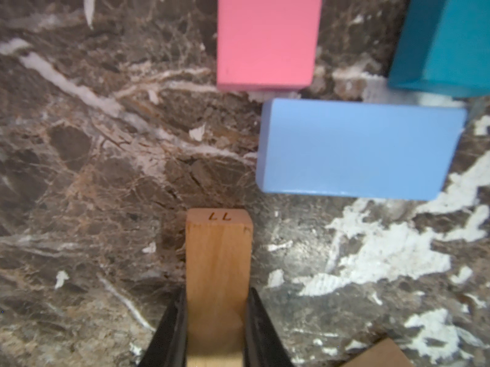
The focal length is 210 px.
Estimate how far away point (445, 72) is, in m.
0.06
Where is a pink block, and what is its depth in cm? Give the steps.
Position in the image: (268, 31)
Opposite edges: (217, 45), (316, 45)
Apparent size = 316 - 217 = 99 px
True size ≈ 2.8 cm
Depth = focal length × true size / apparent size = 210 × 2.8 / 99 = 5.9 cm
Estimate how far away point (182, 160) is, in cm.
8.3
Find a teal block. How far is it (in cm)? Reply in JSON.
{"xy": [456, 52], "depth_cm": 5.9}
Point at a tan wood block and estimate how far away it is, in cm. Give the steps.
Position in the image: (219, 230)
Opposite edges: (186, 287), (248, 287)
Apparent size = 248 - 186 = 62 px
True size ≈ 2.4 cm
Depth = focal length × true size / apparent size = 210 × 2.4 / 62 = 8.1 cm
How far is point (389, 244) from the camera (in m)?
0.09
